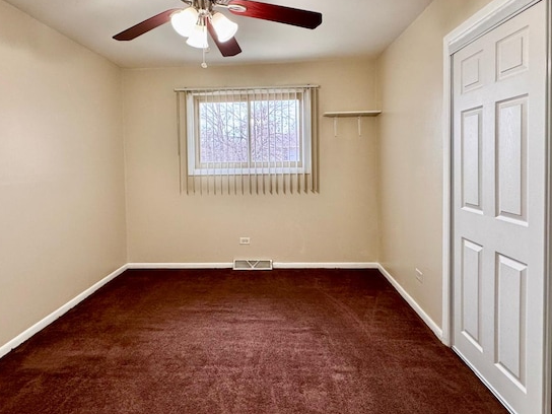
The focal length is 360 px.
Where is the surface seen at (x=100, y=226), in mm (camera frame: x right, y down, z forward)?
(-1865, 209, 3713)

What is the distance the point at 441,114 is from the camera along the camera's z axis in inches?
98.1

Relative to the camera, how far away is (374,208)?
4296 mm

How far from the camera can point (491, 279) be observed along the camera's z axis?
200 cm

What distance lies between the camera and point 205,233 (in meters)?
4.34

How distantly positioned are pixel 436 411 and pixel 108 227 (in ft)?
11.3

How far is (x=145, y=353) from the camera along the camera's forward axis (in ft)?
7.91

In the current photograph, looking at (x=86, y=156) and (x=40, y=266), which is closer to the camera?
(x=40, y=266)

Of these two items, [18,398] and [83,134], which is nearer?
[18,398]

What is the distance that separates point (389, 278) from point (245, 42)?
2.83 m

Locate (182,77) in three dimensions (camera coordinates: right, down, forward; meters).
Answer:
(-1.13, -1.56, 4.20)

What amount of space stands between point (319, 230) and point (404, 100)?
5.79 feet

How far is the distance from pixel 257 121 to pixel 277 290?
1.93 metres

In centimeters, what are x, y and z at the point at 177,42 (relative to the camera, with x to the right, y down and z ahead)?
(-94, -156, 328)

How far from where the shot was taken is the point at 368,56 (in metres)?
3.98

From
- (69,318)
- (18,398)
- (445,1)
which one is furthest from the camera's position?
(69,318)

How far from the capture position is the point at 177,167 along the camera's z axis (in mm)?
4271

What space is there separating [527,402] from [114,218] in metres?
3.87

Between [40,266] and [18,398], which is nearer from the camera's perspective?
[18,398]

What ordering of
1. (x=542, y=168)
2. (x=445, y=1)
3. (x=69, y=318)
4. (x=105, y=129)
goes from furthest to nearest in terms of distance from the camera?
1. (x=105, y=129)
2. (x=69, y=318)
3. (x=445, y=1)
4. (x=542, y=168)

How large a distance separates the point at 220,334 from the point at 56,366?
109cm

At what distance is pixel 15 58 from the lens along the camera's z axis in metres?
2.45

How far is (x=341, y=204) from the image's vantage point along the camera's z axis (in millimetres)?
4290
